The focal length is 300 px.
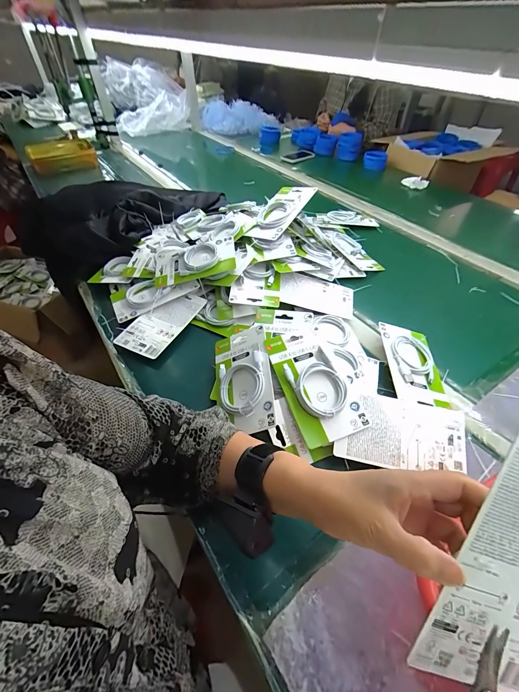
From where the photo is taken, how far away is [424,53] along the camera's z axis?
347 millimetres

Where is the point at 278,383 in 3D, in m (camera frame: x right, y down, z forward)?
(0.029, 0.058, 0.460)

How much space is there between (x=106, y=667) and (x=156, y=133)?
6.911ft

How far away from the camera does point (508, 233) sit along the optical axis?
1.320m

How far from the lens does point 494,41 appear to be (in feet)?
1.101

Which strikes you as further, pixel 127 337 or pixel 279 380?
pixel 127 337

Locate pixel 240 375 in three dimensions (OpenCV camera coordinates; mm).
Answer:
(-30, 47, 482)

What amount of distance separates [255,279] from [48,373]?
458mm

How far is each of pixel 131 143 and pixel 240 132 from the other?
0.623 m

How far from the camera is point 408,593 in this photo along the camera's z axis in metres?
0.327

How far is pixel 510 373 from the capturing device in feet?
1.765

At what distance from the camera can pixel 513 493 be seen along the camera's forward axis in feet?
0.640

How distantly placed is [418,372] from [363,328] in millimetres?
140

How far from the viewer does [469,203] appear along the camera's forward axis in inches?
46.32

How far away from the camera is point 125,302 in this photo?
0.634m

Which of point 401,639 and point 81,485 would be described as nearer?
point 81,485

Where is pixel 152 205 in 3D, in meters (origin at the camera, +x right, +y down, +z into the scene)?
(-0.303, -0.397, 0.846)

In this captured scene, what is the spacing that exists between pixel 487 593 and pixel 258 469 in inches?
7.19

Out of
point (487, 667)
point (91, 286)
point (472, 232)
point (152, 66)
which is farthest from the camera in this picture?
point (152, 66)

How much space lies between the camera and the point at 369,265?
29.71 inches

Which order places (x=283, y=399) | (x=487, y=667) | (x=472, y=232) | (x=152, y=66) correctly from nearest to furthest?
1. (x=487, y=667)
2. (x=283, y=399)
3. (x=472, y=232)
4. (x=152, y=66)

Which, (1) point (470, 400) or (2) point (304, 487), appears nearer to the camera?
(2) point (304, 487)

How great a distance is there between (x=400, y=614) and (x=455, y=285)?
2.174 ft
